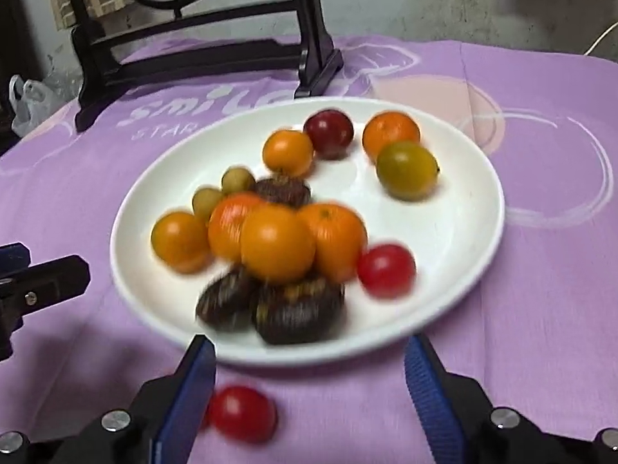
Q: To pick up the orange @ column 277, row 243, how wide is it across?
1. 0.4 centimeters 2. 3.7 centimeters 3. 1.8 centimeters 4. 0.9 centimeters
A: 2
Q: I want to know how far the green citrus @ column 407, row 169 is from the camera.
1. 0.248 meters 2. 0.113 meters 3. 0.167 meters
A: 1
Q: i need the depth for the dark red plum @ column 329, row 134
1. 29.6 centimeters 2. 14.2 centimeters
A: 1
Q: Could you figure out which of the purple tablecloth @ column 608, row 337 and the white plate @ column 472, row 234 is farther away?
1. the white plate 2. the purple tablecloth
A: 1
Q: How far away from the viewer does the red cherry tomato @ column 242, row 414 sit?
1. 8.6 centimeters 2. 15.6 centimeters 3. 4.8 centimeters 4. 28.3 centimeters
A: 2
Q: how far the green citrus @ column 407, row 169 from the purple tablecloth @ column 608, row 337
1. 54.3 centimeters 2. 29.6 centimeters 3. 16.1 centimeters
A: 3
